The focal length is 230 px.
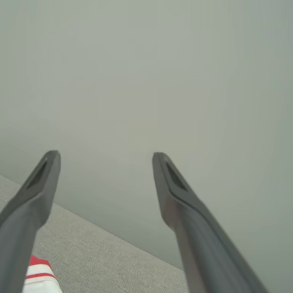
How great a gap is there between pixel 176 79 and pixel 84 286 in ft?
1.31

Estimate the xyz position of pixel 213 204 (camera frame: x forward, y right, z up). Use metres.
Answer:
(0.535, 0.138, -0.123)

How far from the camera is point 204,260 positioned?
68mm

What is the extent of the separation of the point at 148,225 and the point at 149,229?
12mm

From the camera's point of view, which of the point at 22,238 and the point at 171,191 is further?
the point at 171,191

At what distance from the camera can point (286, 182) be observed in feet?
1.59

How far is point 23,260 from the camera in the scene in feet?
0.21

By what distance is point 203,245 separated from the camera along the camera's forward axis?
0.234 ft

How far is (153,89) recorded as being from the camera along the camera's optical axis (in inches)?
20.02

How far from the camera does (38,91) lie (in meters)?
0.60

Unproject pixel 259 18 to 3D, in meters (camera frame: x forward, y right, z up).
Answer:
(0.430, 0.192, 0.220)

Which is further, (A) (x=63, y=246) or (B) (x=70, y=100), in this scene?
(B) (x=70, y=100)

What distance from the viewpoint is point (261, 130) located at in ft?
1.54

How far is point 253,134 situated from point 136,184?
26.9cm

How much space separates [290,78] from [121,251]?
0.41m

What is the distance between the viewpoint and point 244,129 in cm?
47.9

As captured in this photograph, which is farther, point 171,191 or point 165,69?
point 165,69
